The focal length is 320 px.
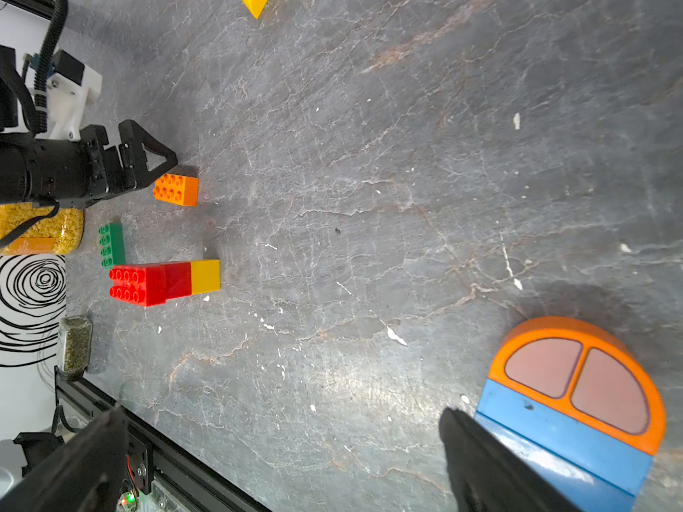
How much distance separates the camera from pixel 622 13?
186mm

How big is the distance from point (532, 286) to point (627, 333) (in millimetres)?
43

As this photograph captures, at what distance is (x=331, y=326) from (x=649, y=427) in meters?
0.178

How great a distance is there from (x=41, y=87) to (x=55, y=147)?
6.2cm

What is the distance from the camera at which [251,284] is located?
32.0cm

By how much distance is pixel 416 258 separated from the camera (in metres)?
0.241

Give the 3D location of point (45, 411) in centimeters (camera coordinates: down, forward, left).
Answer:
(31.6, 60.7, 64.1)

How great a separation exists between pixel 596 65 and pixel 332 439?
29.2 centimetres

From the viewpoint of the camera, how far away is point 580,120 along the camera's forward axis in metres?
0.196

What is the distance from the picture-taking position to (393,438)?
0.258 m

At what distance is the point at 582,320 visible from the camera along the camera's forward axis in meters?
0.202

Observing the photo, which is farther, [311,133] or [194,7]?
[194,7]

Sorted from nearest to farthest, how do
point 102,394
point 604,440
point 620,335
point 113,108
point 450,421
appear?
point 450,421 < point 604,440 < point 620,335 < point 113,108 < point 102,394

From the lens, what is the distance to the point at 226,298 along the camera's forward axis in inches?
13.36

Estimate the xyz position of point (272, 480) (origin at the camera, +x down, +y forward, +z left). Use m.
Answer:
(0.207, 0.320, 0.071)

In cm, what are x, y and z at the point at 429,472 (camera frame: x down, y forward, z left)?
(14.1, 24.7, -5.8)

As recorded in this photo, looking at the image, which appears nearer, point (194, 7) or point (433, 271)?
point (433, 271)

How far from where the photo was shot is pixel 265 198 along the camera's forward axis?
0.305m

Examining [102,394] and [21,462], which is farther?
[102,394]

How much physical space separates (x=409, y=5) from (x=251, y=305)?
0.881ft

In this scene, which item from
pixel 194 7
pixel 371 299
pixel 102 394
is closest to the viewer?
pixel 371 299

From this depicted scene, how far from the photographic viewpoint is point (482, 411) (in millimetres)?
198
